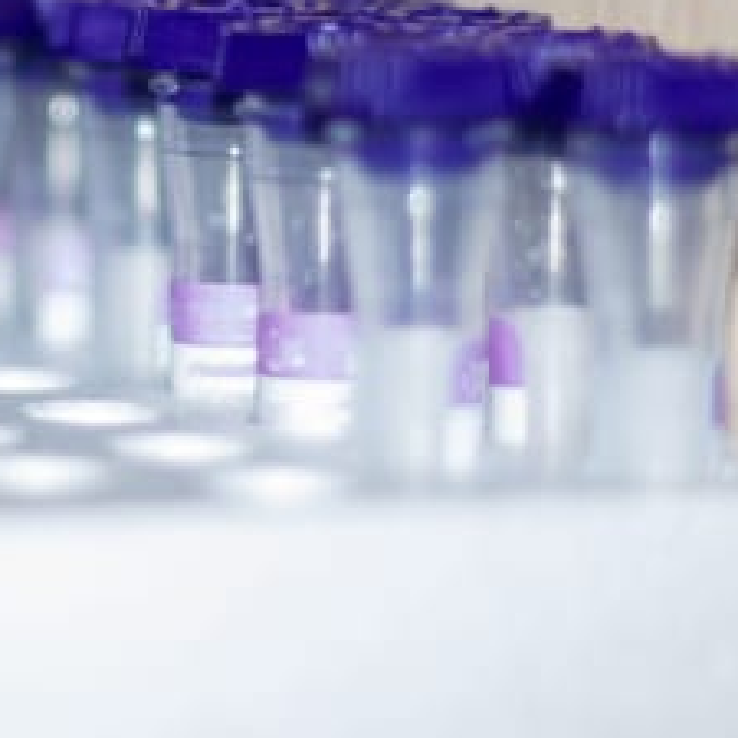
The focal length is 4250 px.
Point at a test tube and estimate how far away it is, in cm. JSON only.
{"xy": [418, 244], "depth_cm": 30.1}
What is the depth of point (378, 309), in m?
0.30
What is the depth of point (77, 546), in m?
0.28
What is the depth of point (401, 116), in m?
0.29
